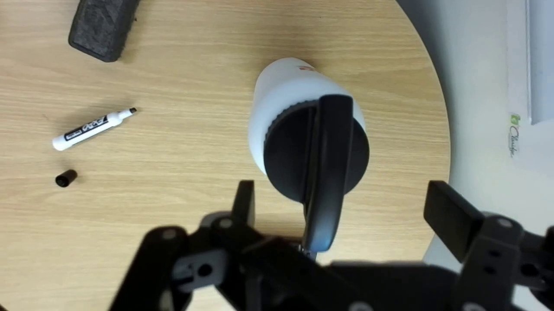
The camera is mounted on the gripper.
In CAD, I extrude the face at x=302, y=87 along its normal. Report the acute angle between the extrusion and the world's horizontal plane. 25°
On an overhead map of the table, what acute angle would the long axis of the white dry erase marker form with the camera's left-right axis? 24°
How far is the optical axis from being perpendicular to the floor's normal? 69°
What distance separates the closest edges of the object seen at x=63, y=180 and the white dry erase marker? 3.5 cm
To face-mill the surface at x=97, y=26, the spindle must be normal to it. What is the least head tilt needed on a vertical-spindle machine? 0°
